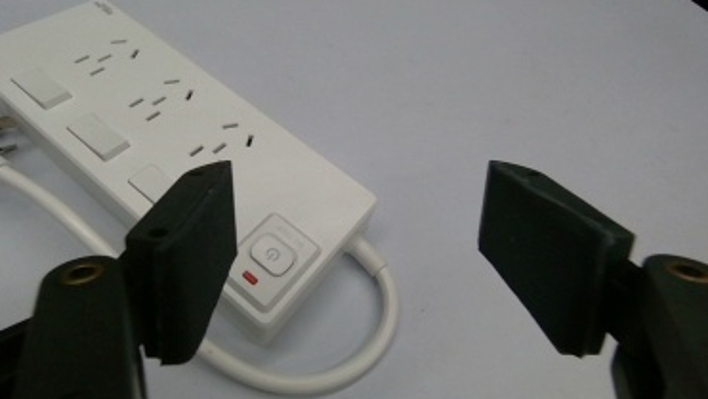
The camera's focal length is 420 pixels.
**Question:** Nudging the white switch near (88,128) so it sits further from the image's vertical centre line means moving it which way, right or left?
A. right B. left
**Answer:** B.

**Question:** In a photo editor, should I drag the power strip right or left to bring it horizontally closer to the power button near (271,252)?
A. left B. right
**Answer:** B.

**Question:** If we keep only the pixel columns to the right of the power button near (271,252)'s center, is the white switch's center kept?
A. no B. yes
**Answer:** A.

